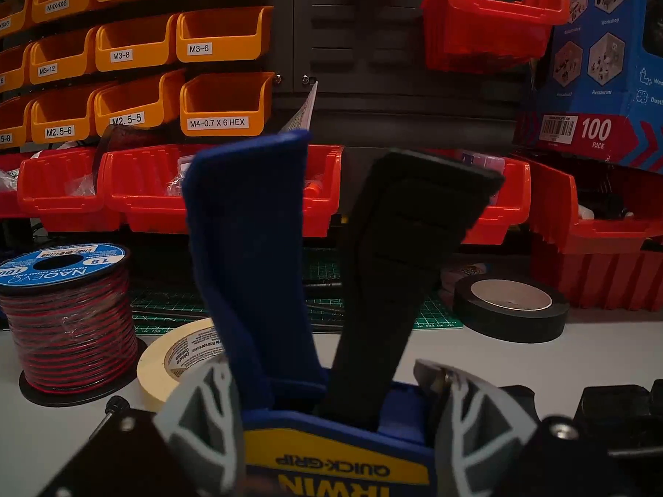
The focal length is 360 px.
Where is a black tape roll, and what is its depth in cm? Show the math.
Pixel: (510, 307)
Endpoints: (453, 300), (567, 314)
Size in the image = √((567 - 453)² + (314 - 300)²) = 115 px
Actual size ≈ 10.3 cm
Distance from the camera = focal length · actual size / size in the image = 360 · 10.3 / 115 = 32.2 cm
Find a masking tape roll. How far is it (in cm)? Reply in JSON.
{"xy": [177, 350], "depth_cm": 24.6}
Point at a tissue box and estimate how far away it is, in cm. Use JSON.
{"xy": [647, 83], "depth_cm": 22.4}
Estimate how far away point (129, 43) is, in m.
0.370
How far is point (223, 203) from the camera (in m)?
0.082
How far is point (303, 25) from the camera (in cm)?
39.8
